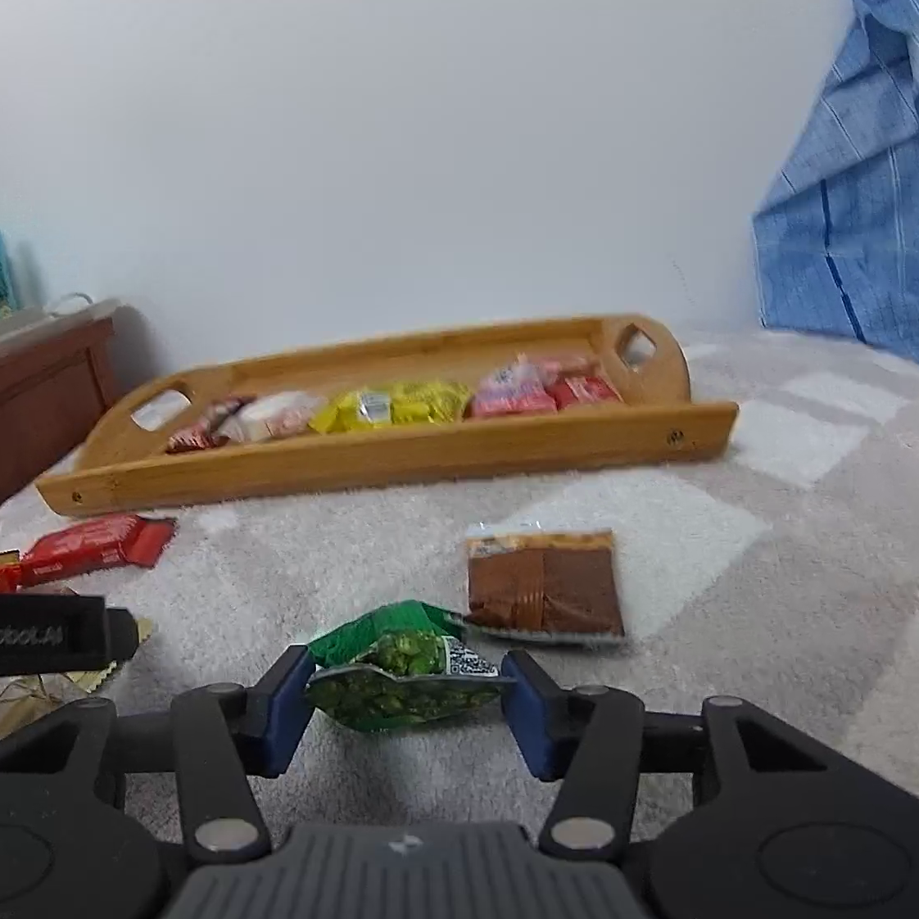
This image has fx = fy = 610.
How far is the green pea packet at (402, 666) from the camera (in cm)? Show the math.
Real span ≈ 3.0 cm
Edge pixels: (388, 605), (417, 724)
Span in the image = sqrt((417 - 388)^2 + (724 - 605)^2) = 122 px
Depth = focal length * real span / span in the image = 610 * 3.0 / 122 = 15.0 cm
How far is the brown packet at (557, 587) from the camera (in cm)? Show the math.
Real span ≈ 4.8 cm
Edge pixels: (469, 589), (616, 587)
Span in the image = sqrt((616 - 469)^2 + (589 - 587)^2) = 147 px
Depth = focal length * real span / span in the image = 610 * 4.8 / 147 = 19.9 cm
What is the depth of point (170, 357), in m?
0.775
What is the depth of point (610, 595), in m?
0.183
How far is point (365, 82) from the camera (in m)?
0.585
